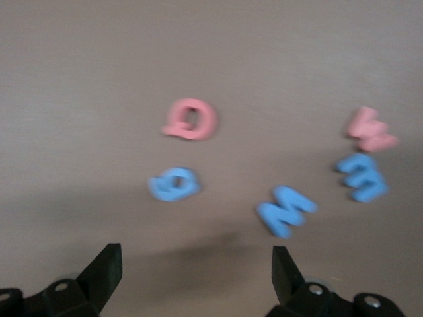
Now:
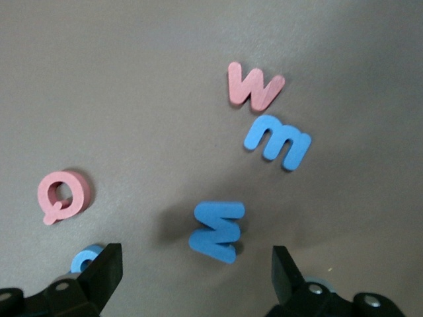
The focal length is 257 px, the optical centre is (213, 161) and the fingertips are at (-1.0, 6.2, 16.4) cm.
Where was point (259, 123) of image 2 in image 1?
[359, 158]
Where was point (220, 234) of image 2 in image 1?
[283, 213]
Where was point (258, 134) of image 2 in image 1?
[352, 165]
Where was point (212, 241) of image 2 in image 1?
[274, 215]
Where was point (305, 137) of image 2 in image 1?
[385, 187]
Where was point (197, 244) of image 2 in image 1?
[264, 211]
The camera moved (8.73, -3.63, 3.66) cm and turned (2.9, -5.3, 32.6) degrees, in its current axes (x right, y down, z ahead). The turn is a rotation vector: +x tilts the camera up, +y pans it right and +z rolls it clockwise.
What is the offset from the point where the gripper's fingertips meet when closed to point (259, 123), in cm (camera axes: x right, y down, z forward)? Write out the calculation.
Same point in image 1: (359, 158)
Lens distortion: small
Corrected for the turn = (359, 158) rotated by (-2.9, 5.3, -32.6) degrees = (367, 82)
Shift in x = 367 - 259 = 108 px
Pixels from centre = 367 - 213 = 154 px
Depth = (focal length * move right - pixels from centre * move ahead) / shift = (257 * 8.73 - 154 * 3.66) / 108 = (2243.61 - 563.64) / 108 = 1679.97 / 108 = 15.6 cm
Right of the camera = (x - centre x) * depth / focal length = (259 - 213) * 15.6 / 257 = 2.8 cm
Down from the camera = (y - centre y) * depth / focal length = (123 - 161) * 15.6 / 257 = -2.3 cm
Offset = (right, down, depth) - fingertips = (2.8, -2.3, 15.6) - (-1.0, 6.2, 16.4) = (3.8, -8.5, -0.8) cm
Between the fingers? no
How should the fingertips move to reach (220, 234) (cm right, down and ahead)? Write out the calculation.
Same point in image 1: (283, 213)
Lens distortion: small
Corrected for the turn = (283, 213) rotated by (-2.9, 5.3, -32.6) degrees = (330, 173)
Shift in x = 330 - 220 = 110 px
Pixels from centre = 330 - 213 = 117 px
Depth = (focal length * move right - pixels from centre * move ahead) / shift = (257 * 8.73 - 117 * 3.66) / 110 = (2243.61 - 428.22) / 110 = 1815.39 / 110 = 16.5 cm
Right of the camera = (x - centre x) * depth / focal length = (220 - 213) * 16.5 / 257 = 0.4 cm
Down from the camera = (y - centre y) * depth / focal length = (234 - 161) * 16.5 / 257 = 4.7 cm
Offset = (right, down, depth) - fingertips = (0.4, 4.7, 16.5) - (-1.0, 6.2, 16.4) = (1.4, -1.5, 0.1) cm
Between the fingers? maybe
